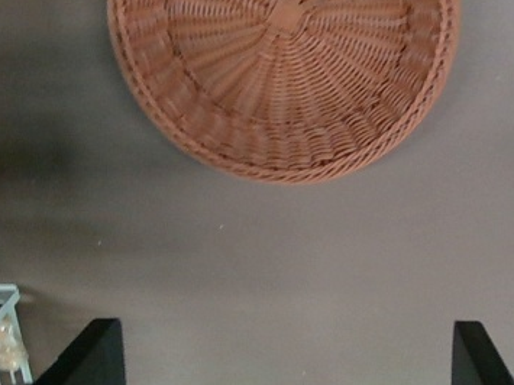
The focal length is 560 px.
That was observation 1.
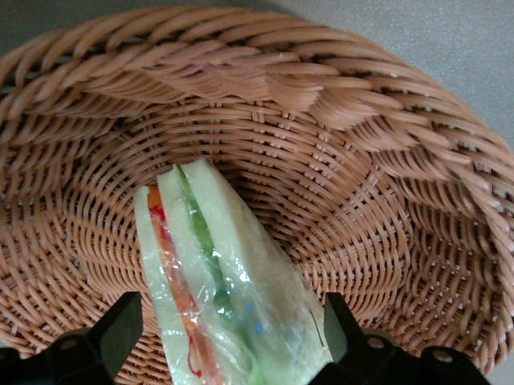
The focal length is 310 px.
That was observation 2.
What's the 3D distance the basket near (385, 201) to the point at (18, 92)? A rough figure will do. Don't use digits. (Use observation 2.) six inches
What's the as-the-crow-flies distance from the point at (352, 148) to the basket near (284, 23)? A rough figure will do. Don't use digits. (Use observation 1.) five inches
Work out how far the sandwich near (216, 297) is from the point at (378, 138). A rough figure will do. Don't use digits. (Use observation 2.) four inches
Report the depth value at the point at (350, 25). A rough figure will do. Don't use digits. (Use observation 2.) five inches
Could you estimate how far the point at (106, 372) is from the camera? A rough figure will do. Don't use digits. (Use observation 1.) six inches
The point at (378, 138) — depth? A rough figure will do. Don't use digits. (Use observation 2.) five inches
